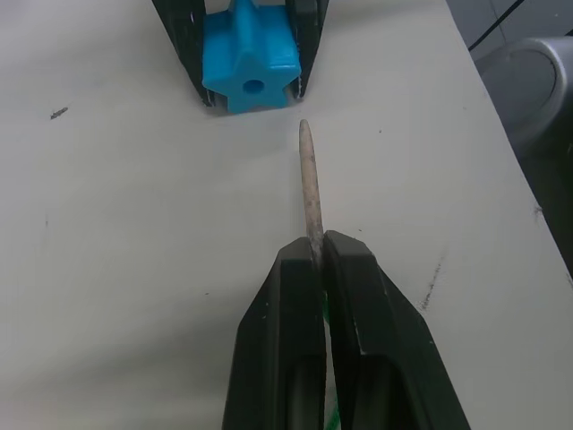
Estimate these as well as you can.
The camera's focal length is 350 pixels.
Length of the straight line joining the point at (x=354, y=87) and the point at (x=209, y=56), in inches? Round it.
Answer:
2 in.
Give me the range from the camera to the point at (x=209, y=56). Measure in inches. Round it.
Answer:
5 in.
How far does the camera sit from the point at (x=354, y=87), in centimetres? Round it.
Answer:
14 cm.
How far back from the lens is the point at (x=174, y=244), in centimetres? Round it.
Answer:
12 cm.
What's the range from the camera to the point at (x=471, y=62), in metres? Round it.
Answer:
0.14 m.
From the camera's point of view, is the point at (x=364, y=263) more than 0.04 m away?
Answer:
Yes.
